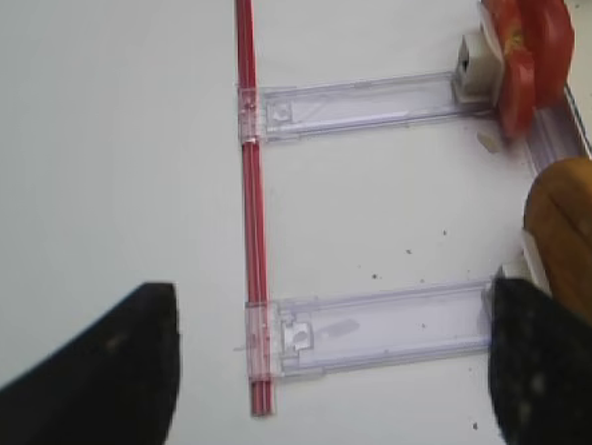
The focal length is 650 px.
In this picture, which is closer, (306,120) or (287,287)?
(287,287)

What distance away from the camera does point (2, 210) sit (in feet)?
1.266

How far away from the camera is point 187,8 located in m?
0.445

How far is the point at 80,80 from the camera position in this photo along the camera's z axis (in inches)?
16.69

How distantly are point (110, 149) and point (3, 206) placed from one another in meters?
0.067

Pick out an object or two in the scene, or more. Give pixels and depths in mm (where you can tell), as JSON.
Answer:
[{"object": "clear plastic rail", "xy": [370, 326]}, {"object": "white table", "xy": [62, 87], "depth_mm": 423}, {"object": "thin red strip", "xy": [246, 153], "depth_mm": 388}]

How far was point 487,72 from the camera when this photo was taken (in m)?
0.354

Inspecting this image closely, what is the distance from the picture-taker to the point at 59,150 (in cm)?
40.1

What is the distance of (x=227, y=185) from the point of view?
0.379 meters

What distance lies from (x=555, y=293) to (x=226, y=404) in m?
0.162

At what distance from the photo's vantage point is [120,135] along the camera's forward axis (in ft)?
1.317

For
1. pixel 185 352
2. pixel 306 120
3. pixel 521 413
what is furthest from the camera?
pixel 306 120

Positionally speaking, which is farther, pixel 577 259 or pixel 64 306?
pixel 64 306

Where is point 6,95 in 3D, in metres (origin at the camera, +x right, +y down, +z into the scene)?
(-0.184, -0.081, 0.424)

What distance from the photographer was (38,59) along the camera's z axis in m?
0.436

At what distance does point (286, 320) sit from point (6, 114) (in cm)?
22.5

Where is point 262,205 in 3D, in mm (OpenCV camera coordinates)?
(-19, -10, 371)

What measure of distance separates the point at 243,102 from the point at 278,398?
0.591 feet
